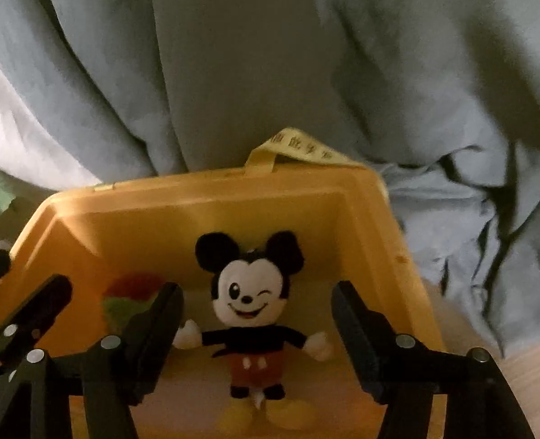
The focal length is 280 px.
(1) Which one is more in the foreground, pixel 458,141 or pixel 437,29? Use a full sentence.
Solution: From the camera's viewpoint, the closer of pixel 458,141 and pixel 437,29 is pixel 437,29.
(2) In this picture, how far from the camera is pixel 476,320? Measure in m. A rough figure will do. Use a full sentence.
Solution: Pixel 476,320 appears at a camera distance of 0.23 meters.
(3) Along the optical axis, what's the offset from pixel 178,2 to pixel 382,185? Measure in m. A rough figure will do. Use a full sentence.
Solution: The depth of pixel 382,185 exceeds that of pixel 178,2 by 0.06 meters.
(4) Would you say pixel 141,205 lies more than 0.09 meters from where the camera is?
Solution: Yes.
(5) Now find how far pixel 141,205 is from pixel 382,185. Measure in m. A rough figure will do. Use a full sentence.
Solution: A straight line from pixel 382,185 to pixel 141,205 would be 0.18 meters long.
